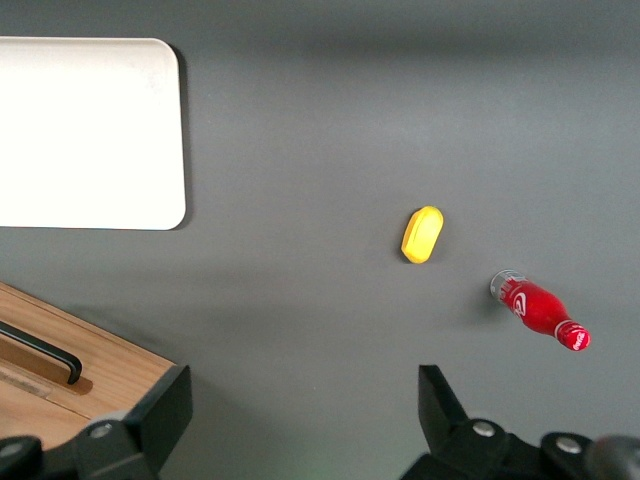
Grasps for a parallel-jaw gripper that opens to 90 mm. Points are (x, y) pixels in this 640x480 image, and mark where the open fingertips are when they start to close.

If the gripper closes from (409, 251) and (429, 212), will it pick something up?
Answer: No

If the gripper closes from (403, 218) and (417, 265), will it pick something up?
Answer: No

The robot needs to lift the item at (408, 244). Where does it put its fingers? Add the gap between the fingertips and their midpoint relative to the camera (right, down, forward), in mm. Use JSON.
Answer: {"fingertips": [[399, 225], [439, 239]], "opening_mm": 62, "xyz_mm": [137, -12, 555]}

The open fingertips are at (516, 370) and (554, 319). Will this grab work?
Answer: No

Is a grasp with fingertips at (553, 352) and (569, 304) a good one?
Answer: Yes

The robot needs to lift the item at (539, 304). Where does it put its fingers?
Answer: [[549, 348], [570, 306]]

